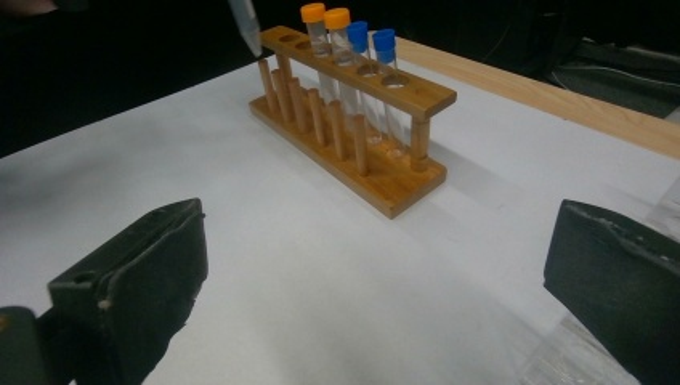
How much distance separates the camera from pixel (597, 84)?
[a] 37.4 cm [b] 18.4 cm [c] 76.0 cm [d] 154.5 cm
d
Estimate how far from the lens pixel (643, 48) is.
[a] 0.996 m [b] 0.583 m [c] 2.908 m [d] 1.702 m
d
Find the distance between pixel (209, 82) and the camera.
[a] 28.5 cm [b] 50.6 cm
b
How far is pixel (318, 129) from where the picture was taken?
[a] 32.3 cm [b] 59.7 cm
a
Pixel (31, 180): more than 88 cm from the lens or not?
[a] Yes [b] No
b
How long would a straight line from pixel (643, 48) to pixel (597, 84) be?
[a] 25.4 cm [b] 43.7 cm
b
